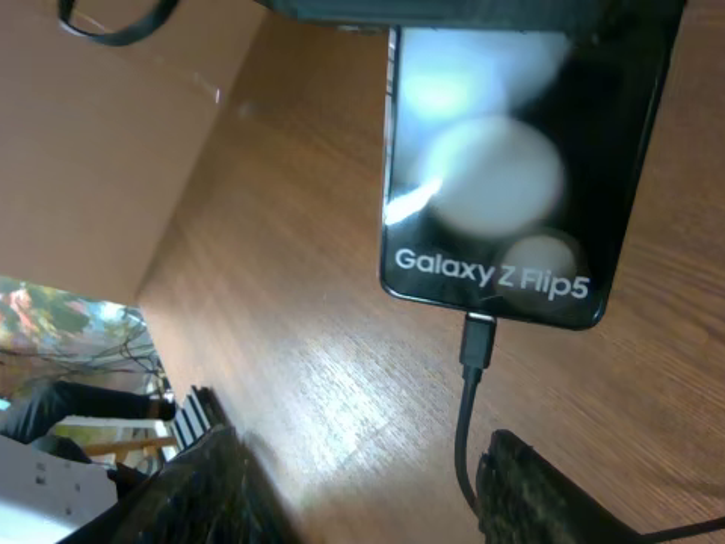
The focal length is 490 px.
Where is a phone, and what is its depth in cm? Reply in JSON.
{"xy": [523, 106], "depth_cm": 13.1}
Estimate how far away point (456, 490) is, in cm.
32.9
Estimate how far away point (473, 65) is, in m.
0.13
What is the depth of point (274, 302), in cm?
54.7
